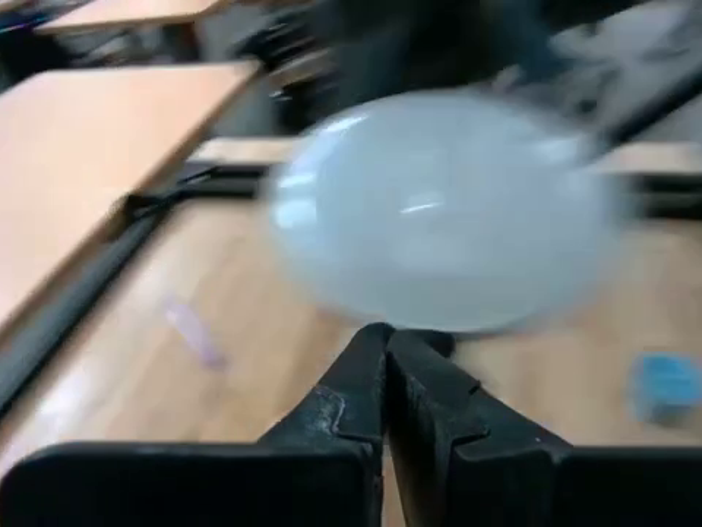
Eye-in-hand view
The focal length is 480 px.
**Question:** Camera distance of the point at <388, 69>?
1: 0.165 m
2: 0.103 m
3: 0.065 m
**Answer:** 1

**Question:** Need depth of the point at <555, 413> from the camera.
1: 0.400 m
2: 0.176 m
3: 0.116 m
4: 0.265 m
**Answer:** 1

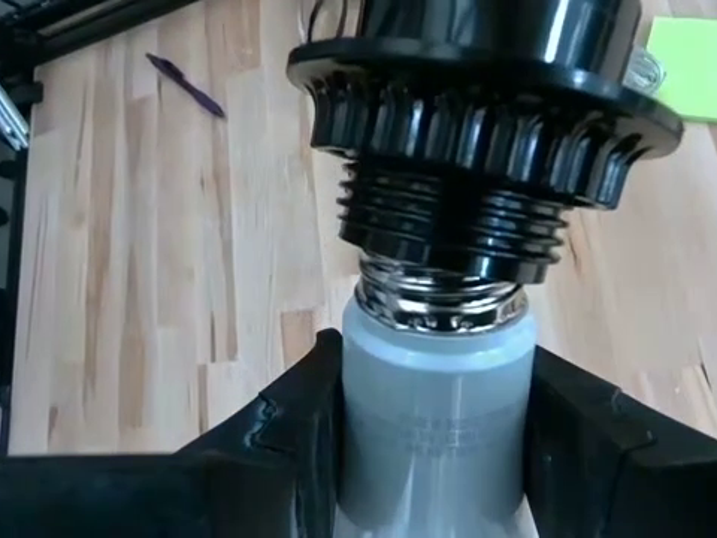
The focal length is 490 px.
**Question:** Camera distance of the point at <360, 189>?
1: 0.041 m
2: 0.078 m
3: 0.021 m
**Answer:** 2

**Question:** Need depth of the point at <100, 357> from the camera.
1: 0.859 m
2: 1.537 m
3: 0.268 m
4: 0.480 m
**Answer:** 4

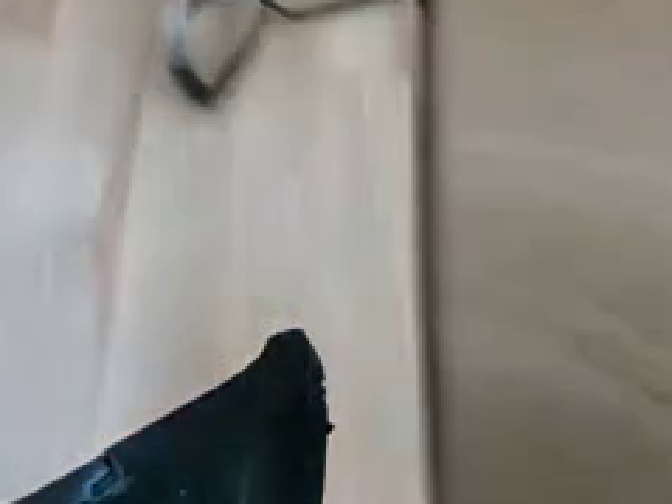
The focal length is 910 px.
**Question:** Camera distance of the point at <594, 313>?
1: 0.017 m
2: 0.029 m
3: 0.089 m
4: 0.051 m
**Answer:** 3

**Question:** Need depth of the point at <276, 437> from the camera.
1: 0.088 m
2: 0.058 m
**Answer:** 1

